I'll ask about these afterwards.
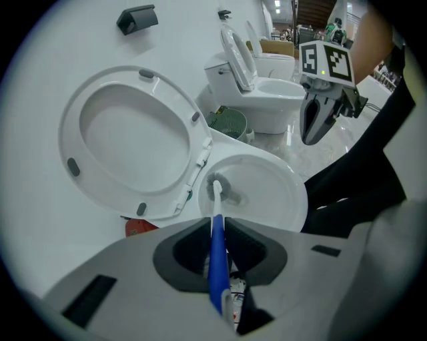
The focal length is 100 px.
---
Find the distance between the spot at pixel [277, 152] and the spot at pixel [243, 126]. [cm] 36.9 cm
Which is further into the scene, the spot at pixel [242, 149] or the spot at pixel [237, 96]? the spot at pixel [237, 96]
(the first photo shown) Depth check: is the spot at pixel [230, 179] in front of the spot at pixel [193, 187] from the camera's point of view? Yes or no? no
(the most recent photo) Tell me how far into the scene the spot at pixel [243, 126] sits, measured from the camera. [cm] 65.2 cm
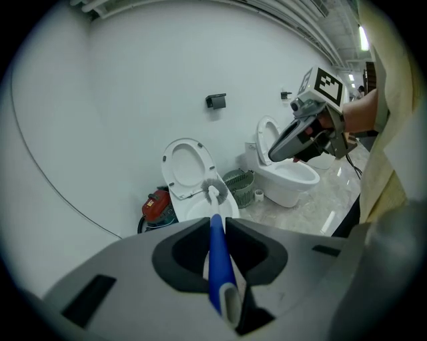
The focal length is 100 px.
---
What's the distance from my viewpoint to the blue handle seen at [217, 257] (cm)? 6.9 cm
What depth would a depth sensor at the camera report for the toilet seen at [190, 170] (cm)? 73.8 cm
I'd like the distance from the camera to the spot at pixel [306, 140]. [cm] 12.6 cm
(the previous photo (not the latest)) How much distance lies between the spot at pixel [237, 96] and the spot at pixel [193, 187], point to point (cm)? 65.0 cm
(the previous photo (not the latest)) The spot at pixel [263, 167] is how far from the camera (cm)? 38.9 cm
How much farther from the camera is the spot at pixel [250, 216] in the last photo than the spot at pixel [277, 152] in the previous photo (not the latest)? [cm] 16.3 cm
